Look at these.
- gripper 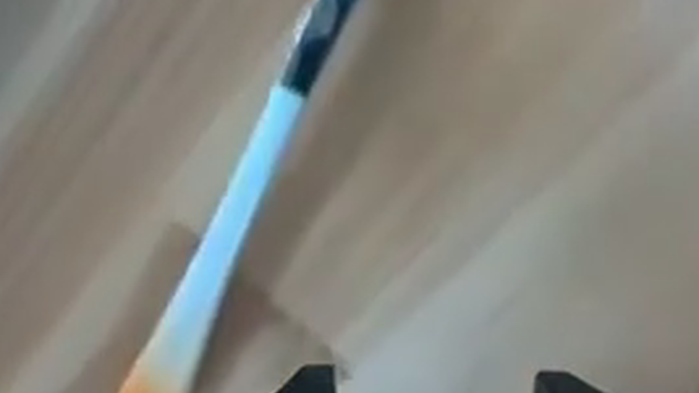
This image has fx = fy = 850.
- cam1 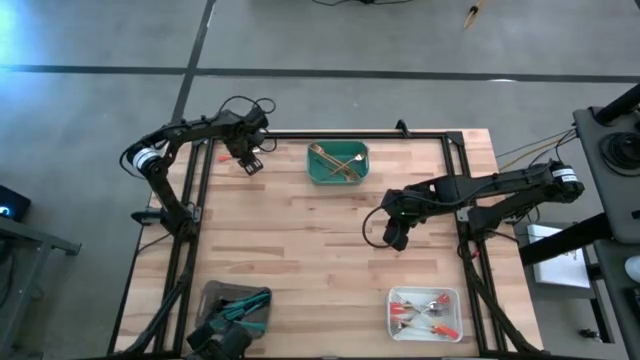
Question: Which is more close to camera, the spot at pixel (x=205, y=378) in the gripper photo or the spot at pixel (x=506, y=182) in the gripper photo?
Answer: spot at pixel (x=506, y=182) in the gripper photo

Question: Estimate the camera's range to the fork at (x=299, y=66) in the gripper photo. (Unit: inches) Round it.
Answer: 5

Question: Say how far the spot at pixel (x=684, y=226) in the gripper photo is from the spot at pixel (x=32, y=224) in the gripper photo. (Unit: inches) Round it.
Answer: 4

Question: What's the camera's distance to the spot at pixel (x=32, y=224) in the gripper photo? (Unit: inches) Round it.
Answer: 6

